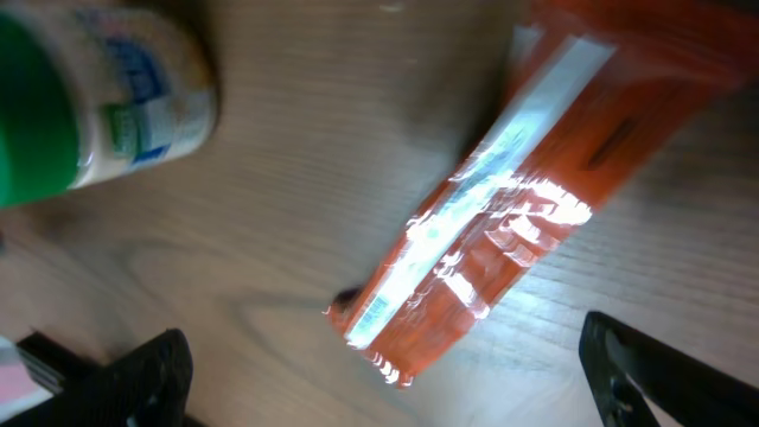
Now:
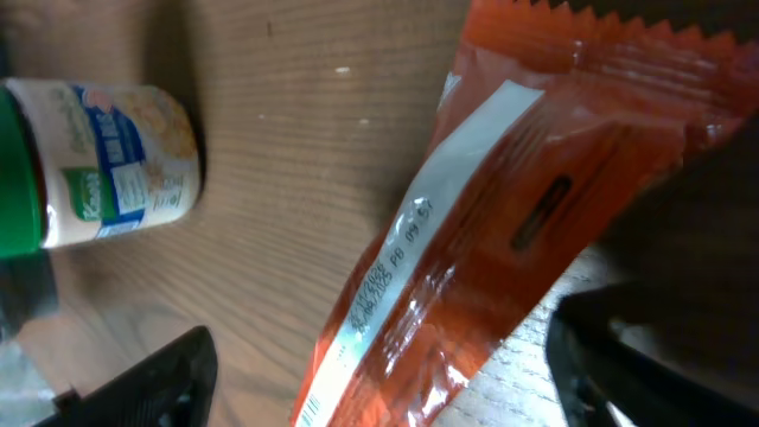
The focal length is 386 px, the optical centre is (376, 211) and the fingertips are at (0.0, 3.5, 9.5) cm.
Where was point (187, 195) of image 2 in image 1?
[205, 127]
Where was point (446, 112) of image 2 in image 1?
[529, 64]
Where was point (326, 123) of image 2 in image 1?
[365, 59]
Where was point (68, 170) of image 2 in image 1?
[105, 106]
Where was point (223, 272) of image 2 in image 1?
[239, 202]
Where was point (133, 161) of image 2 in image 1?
[160, 96]
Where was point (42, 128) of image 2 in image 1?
[74, 62]
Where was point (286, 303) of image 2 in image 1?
[311, 226]
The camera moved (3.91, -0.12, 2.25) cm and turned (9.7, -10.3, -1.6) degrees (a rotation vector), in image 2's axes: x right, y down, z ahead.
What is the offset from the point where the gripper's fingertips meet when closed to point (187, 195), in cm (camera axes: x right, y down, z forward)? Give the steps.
Same point in image 1: (205, 127)
Lens distortion: small
Corrected for the turn = (205, 127) rotated by (-9.7, 10.3, 1.6) degrees = (287, 193)
Shift in x = 287 − 187 = 100 px
Pixels from centre = 287 − 376 = -89 px
Depth = (focal length × move right − pixels from centre × move ahead) ÷ shift = (386 × 3.91 − (-89) × 2.25) ÷ 100 = (1509.26 − (-200.25)) ÷ 100 = 1709.51 ÷ 100 = 17.1 cm
Right of the camera = (x − centre x) × depth ÷ focal length = (187 − 376) × 17.1 ÷ 386 = -8.4 cm
Down from the camera = (y − centre y) × depth ÷ focal length = (195 − 211) × 17.1 ÷ 386 = -0.7 cm
Offset = (right, down, depth) − fingertips = (-8.4, -0.7, 17.1) − (0.0, 3.5, 9.5) = (-8.4, -4.2, 7.6) cm
Between the fingers? no
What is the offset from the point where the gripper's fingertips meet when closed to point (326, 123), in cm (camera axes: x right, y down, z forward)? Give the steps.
Same point in image 1: (365, 59)
Lens distortion: small
Corrected for the turn = (365, 59) rotated by (-9.7, 10.3, 1.6) degrees = (437, 130)
Shift in x = 437 − 326 = 111 px
Pixels from centre = 437 − 376 = 61 px
Depth = (focal length × move right − pixels from centre × move ahead) ÷ shift = (386 × 3.91 − 61 × 2.25) ÷ 111 = (1509.26 − 137.25) ÷ 111 = 1372.01 ÷ 111 = 12.4 cm
Right of the camera = (x − centre x) × depth ÷ focal length = (326 − 376) × 12.4 ÷ 386 = -1.6 cm
Down from the camera = (y − centre y) × depth ÷ focal length = (123 − 211) × 12.4 ÷ 386 = -2.8 cm
Offset = (right, down, depth) − fingertips = (-1.6, -2.8, 12.4) − (0.0, 3.5, 9.5) = (-1.6, -6.3, 2.9) cm
Between the fingers? no
